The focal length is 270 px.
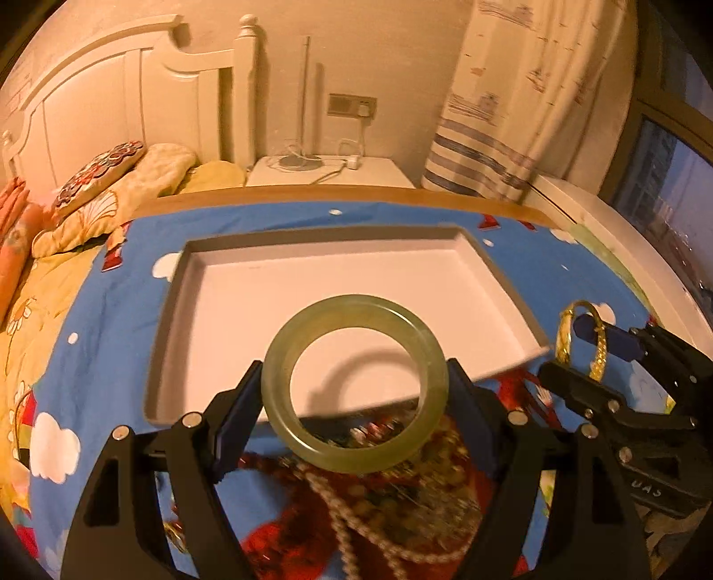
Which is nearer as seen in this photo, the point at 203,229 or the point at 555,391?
the point at 555,391

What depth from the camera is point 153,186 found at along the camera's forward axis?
570 mm

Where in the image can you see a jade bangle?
(354, 384)

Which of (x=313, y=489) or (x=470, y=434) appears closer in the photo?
(x=470, y=434)

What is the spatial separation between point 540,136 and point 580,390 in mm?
600

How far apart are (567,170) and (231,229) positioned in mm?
855

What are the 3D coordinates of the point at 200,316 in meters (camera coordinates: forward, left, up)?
(0.198, 0.126, -0.019)

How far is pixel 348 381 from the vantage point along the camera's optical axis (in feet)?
0.588

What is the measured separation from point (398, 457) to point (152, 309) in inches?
8.93

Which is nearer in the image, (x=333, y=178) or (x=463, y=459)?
(x=463, y=459)

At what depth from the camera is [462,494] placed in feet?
0.403

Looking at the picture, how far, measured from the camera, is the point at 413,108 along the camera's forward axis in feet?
2.821

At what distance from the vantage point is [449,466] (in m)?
0.134

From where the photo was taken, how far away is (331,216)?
12.40 inches

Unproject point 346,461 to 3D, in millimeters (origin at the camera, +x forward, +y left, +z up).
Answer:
(84, 3, -59)

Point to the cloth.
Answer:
(112,312)

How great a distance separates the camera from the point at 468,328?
0.740 feet

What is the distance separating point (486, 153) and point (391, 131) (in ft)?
1.340

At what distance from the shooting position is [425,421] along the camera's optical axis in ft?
0.305
